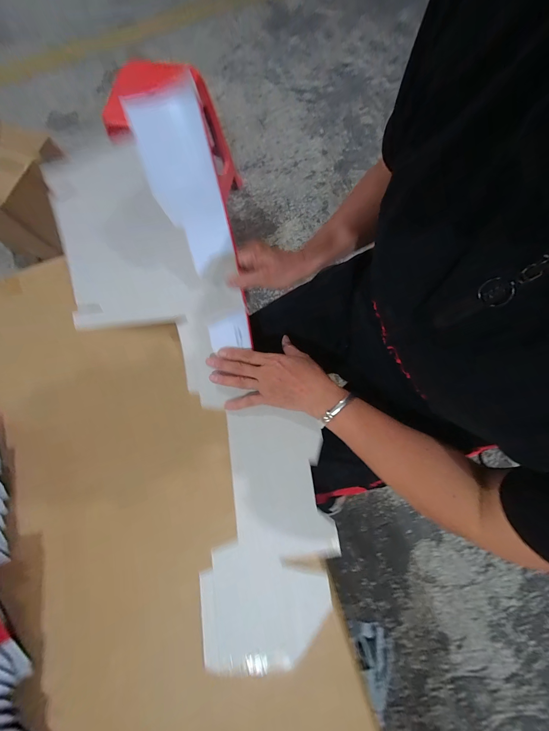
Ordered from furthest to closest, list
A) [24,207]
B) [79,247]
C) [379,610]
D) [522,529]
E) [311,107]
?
[311,107] → [24,207] → [379,610] → [79,247] → [522,529]

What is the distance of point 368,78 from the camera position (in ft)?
4.492

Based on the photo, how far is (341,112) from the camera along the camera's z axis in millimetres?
1339

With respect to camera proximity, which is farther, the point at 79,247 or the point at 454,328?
the point at 79,247

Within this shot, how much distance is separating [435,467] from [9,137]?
70.30 inches

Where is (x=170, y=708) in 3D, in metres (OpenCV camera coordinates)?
(-0.131, 0.434, 0.334)

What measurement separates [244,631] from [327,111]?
193.4 cm

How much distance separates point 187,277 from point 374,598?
1171 mm

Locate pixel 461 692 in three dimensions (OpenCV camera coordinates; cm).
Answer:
(60.0, 105.0, 84.6)

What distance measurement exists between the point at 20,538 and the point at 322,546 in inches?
16.65

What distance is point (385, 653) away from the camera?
2.297 feet

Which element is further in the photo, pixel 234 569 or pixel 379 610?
pixel 379 610

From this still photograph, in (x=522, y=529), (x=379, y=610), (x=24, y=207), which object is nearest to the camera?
(x=522, y=529)

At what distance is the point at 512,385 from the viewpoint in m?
0.277

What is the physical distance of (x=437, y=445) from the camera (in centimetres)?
28.6

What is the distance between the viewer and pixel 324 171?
4.220ft

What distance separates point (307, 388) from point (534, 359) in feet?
0.781

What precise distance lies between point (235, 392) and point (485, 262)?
0.349m

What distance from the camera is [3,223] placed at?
1012 millimetres

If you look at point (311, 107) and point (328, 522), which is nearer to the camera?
point (328, 522)

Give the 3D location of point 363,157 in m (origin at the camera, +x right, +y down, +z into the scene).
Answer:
(0.429, -1.002, 1.267)

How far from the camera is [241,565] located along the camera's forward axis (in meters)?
0.344

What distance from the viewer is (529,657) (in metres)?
0.837
